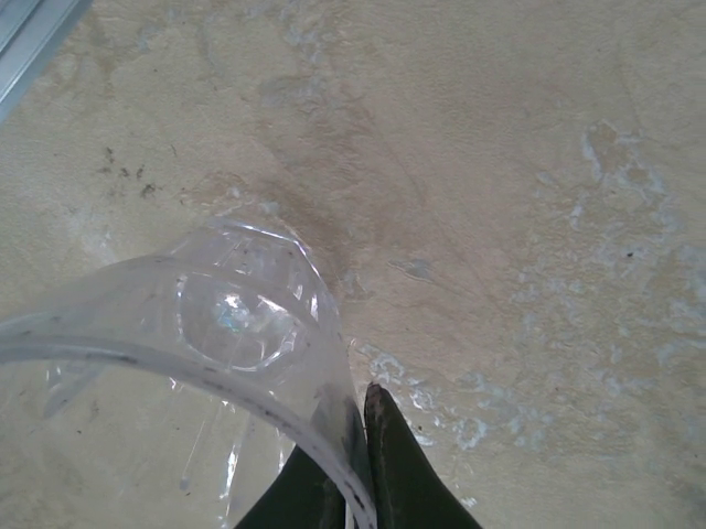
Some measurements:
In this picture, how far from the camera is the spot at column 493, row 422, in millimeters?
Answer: 152 mm.
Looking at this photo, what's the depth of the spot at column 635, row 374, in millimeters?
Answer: 146 mm.
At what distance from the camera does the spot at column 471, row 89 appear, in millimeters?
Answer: 141 mm.
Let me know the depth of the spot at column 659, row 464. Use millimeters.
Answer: 149 mm.
